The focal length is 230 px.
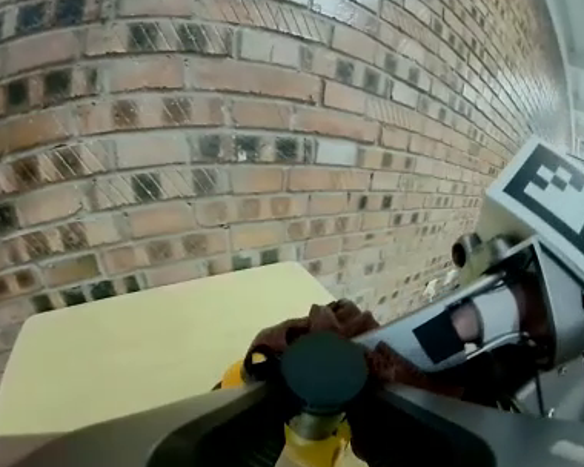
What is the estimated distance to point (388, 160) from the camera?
23.72 inches

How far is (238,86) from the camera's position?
37.7 centimetres

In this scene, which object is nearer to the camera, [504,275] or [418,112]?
[504,275]

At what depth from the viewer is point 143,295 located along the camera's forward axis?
406 mm

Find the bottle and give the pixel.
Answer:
[314,450]

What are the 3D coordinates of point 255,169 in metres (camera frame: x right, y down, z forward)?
(-0.070, -0.124, 0.451)

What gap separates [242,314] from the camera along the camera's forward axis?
38.3 cm

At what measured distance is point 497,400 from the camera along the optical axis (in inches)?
2.73

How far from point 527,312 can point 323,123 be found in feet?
1.600

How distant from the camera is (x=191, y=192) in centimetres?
41.0

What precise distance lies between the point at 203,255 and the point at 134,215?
15.2cm

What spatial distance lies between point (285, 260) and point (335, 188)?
0.215m

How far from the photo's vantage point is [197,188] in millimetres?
413

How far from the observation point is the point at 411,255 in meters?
0.862

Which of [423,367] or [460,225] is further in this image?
[460,225]

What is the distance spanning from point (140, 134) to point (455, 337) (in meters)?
0.455

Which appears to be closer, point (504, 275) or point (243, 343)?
point (504, 275)

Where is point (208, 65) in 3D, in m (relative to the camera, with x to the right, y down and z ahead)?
(-0.139, -0.277, 0.340)
